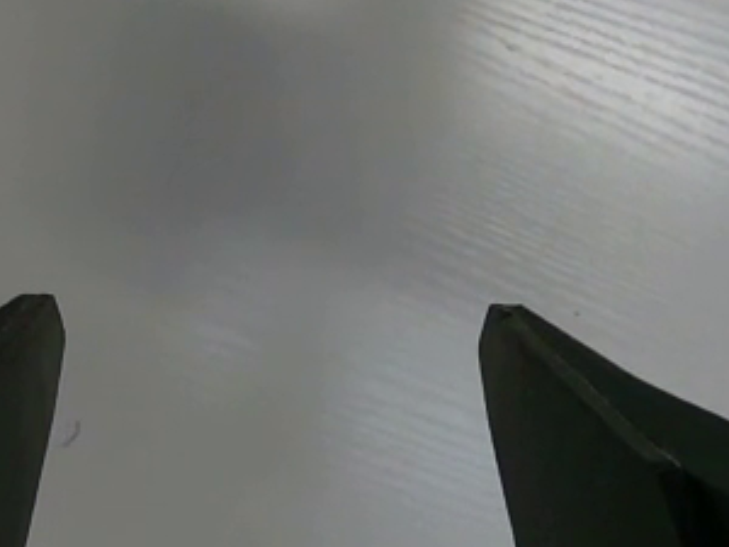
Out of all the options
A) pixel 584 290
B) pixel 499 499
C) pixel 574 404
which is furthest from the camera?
pixel 499 499

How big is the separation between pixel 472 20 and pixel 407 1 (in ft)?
0.062

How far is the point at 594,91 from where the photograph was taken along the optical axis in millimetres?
270

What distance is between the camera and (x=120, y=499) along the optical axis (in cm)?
31.6

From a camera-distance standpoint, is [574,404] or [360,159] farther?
[360,159]

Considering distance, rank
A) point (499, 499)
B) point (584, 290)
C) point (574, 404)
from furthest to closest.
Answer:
point (499, 499)
point (584, 290)
point (574, 404)

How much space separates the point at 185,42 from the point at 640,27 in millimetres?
126

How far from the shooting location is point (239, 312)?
293 millimetres

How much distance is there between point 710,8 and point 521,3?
0.168 feet

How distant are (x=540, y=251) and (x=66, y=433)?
0.527 ft

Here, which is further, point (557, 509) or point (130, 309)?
point (130, 309)

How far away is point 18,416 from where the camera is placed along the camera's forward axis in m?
0.124

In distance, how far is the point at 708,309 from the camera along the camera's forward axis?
292 mm

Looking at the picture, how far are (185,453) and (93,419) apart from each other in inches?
1.25

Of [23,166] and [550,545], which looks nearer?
[550,545]

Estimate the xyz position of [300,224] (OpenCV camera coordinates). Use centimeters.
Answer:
(-1.9, -1.5, 28.4)

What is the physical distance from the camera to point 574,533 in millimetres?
107

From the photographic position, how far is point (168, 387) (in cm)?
30.2

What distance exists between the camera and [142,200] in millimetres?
281

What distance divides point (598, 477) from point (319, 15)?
19.1 centimetres

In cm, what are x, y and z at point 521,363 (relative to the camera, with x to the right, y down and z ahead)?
(2.0, 1.2, 12.9)

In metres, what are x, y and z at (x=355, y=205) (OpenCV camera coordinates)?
(-0.003, -0.020, 0.282)

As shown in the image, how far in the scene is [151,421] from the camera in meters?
0.306
